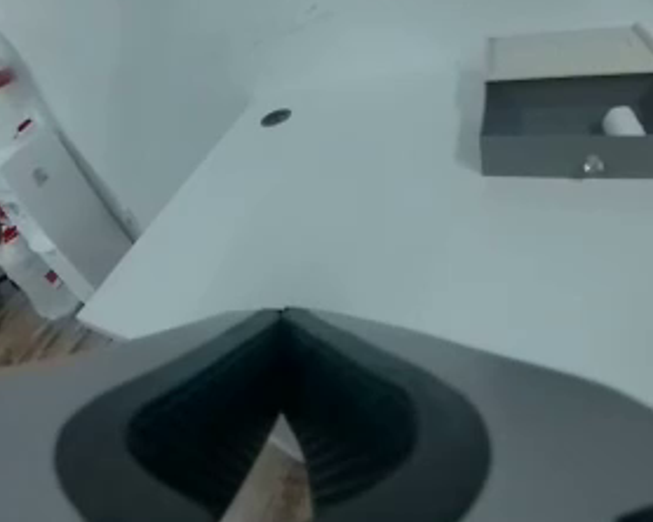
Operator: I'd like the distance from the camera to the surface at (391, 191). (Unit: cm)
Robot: 40.8 centimetres
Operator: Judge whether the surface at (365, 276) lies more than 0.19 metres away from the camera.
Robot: yes
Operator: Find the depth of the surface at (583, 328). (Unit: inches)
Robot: 9.8 inches
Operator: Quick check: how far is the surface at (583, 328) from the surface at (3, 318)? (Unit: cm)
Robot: 226.8 centimetres
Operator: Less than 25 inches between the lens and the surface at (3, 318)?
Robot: no
